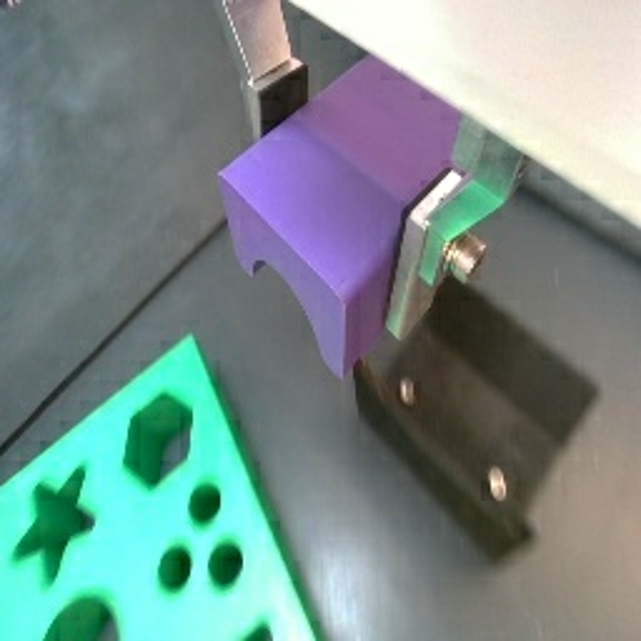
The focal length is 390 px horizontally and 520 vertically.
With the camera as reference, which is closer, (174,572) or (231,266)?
(174,572)

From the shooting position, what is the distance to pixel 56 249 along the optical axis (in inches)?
13.53

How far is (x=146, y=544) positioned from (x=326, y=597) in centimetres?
11.8

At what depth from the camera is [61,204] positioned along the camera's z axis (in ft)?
1.13

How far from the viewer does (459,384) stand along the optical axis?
294 millimetres

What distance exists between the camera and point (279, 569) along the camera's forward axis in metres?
0.22

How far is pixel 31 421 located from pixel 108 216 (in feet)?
0.51

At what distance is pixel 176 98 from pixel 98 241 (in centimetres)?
12.6

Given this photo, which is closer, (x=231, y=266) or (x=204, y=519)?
(x=204, y=519)

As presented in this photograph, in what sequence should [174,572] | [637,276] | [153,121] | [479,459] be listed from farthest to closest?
[153,121]
[637,276]
[479,459]
[174,572]

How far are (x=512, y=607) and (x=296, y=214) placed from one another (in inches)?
9.12

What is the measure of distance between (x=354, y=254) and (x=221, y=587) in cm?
18.3

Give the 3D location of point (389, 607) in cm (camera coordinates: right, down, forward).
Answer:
(4.9, 13.7, 25.0)

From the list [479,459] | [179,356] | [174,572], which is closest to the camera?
[174,572]

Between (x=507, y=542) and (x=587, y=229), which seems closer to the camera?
(x=507, y=542)

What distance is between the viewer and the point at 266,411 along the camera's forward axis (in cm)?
31.8

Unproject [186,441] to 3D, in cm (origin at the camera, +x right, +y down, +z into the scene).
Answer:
(-10.3, 7.2, 31.7)

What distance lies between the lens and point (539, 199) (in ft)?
1.18

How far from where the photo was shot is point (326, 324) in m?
0.13

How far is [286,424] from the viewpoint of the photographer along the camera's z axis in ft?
1.02

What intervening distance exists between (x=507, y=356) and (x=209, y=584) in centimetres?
22.7

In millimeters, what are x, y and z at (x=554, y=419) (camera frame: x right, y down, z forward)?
(164, 49, 264)

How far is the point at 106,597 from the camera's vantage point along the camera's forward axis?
0.23m
